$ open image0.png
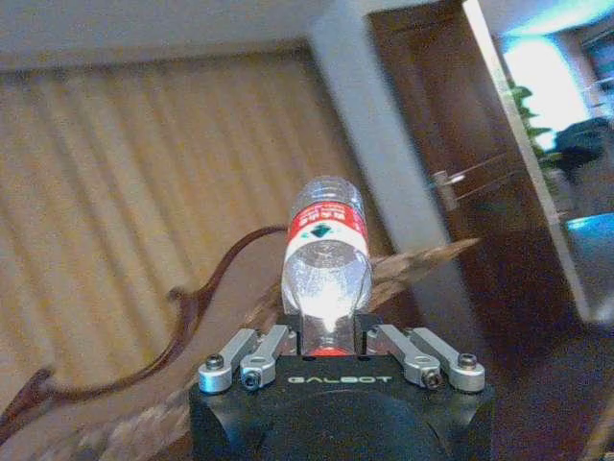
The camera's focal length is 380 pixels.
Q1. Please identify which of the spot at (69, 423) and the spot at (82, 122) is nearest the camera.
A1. the spot at (69, 423)

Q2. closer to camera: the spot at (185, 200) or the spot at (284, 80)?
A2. the spot at (185, 200)

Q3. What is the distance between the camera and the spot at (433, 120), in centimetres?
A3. 208 centimetres

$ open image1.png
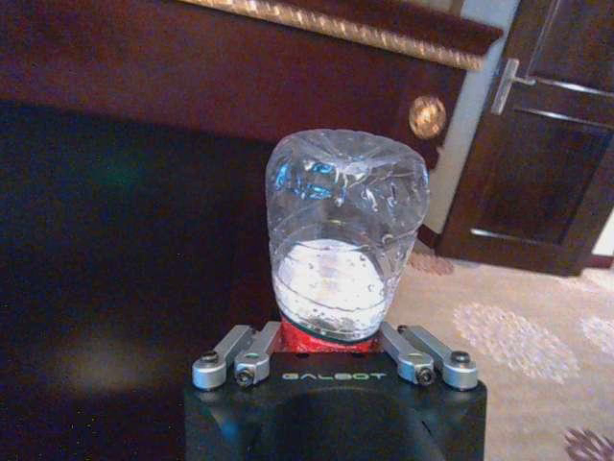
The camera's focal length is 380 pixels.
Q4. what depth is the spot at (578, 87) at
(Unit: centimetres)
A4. 150 centimetres

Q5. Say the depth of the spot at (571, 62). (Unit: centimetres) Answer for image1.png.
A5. 147 centimetres

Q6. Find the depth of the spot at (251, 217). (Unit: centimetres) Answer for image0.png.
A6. 223 centimetres

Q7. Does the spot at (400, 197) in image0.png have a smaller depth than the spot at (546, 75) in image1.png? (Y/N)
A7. N

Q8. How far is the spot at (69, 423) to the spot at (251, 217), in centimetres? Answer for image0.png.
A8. 132 centimetres

